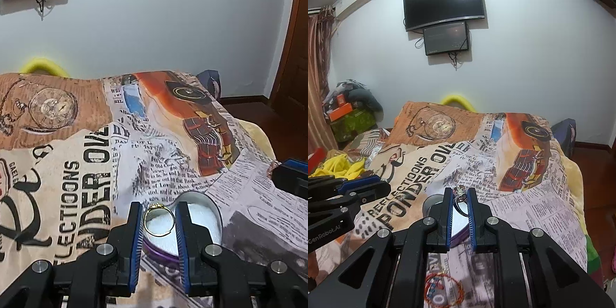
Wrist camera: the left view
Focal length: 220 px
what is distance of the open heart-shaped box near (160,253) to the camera 21.0cm
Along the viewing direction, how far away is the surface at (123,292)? 6.6cm
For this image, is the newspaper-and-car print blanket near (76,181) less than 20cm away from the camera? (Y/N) N
